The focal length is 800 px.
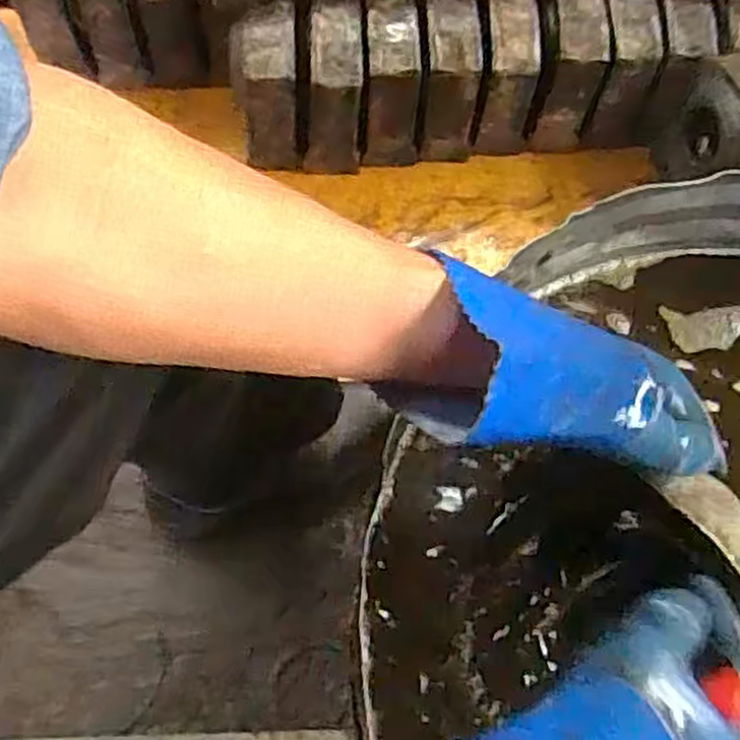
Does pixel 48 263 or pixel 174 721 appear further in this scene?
pixel 174 721

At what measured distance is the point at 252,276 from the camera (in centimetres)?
31.4

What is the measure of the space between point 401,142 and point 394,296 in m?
0.741

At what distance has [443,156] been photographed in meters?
1.068

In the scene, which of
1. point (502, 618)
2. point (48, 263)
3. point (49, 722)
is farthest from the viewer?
point (49, 722)

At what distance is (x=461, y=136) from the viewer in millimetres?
1041

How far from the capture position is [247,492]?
2.415 ft

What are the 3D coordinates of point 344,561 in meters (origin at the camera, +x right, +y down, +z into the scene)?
(-0.026, 0.190, 0.796)

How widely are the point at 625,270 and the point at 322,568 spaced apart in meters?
0.410

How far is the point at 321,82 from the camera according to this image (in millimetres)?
941

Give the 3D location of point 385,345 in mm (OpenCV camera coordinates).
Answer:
(7, -11, 350)

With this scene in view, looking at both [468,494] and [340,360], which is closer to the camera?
[340,360]

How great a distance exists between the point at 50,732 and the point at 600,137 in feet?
3.062

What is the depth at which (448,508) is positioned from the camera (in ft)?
1.735

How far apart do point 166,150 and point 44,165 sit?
0.045 meters

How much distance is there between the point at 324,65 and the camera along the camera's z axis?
3.061 ft

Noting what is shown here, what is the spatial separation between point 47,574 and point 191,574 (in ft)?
0.469

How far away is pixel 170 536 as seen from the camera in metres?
0.817

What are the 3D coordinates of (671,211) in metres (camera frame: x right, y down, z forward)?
(0.220, -0.115, 0.576)

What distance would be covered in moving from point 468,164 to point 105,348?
2.811ft

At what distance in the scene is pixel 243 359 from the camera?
340mm

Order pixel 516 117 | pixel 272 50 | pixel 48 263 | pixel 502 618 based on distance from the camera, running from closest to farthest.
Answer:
pixel 48 263, pixel 502 618, pixel 272 50, pixel 516 117

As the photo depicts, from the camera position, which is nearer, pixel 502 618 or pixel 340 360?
pixel 340 360
